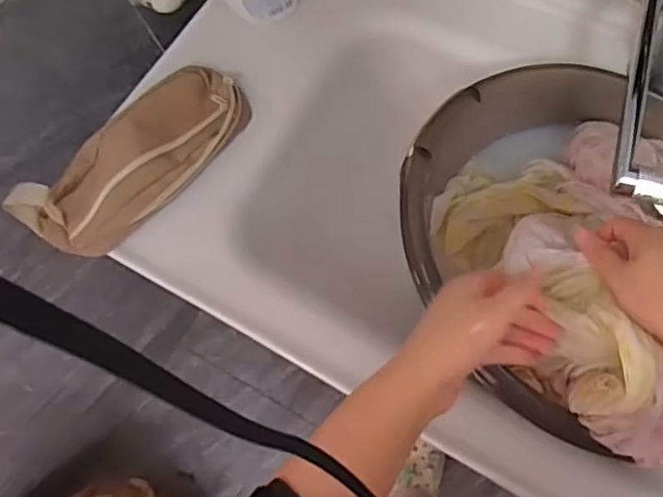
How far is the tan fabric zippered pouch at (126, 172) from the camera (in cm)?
61.7
